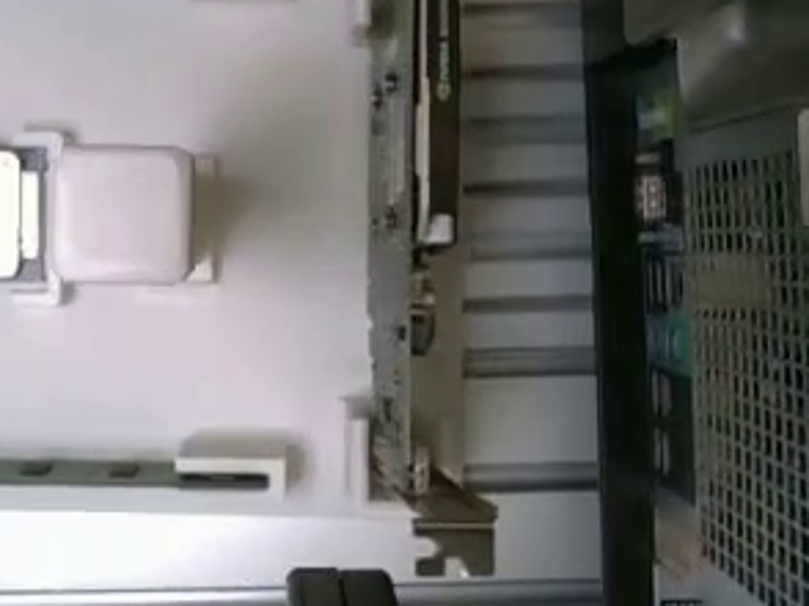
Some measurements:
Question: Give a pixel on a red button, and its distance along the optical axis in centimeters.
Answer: The camera can't see the red button from here.

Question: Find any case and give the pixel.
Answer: (755, 348)

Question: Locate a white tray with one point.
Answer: (262, 86)

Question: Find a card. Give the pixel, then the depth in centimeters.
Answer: (414, 210), 29.3 cm

